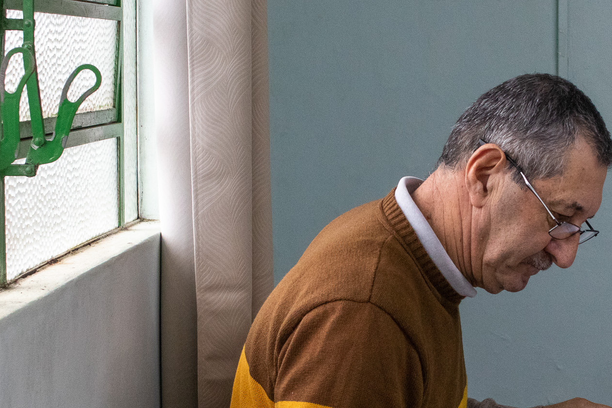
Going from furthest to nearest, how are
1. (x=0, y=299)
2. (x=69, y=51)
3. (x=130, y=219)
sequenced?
(x=130, y=219) > (x=69, y=51) > (x=0, y=299)

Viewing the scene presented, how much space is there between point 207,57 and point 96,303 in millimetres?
529

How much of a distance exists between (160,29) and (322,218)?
0.99 m

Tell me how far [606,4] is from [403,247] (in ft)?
5.01

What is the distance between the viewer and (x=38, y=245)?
1.44 meters

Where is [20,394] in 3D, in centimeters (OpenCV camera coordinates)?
(-31, 21, 114)

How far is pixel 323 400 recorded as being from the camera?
3.82 feet

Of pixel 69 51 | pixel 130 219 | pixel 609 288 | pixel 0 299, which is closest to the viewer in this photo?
pixel 0 299

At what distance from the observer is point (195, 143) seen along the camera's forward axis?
5.88ft

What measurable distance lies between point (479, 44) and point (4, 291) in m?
1.72

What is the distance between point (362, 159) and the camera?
8.94ft

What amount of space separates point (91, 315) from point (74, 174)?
31 cm

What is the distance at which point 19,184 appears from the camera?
138cm

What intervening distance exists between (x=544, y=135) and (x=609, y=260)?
54.8 inches

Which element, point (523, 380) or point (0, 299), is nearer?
point (0, 299)

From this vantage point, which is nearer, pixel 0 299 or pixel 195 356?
pixel 0 299

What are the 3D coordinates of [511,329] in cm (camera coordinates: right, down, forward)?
(56, 34, 266)

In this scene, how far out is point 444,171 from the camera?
145 cm

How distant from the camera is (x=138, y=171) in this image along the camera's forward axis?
2013 millimetres

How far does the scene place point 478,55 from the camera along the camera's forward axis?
2.66m

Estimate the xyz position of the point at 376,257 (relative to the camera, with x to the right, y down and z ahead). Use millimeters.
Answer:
(94, 70, 1312)

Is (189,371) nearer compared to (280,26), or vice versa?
(189,371)

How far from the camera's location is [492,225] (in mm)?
1386
